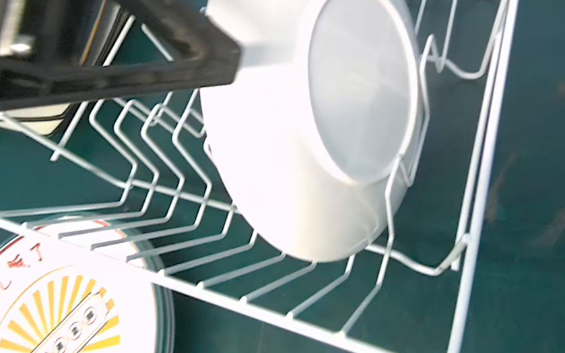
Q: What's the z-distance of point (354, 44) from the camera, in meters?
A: 0.249 meters
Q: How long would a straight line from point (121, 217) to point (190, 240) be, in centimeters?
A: 5.5 centimeters
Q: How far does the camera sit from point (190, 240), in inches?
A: 14.5 inches
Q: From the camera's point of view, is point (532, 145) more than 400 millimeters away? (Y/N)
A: N
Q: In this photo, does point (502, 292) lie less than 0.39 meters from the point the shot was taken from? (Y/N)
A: Y
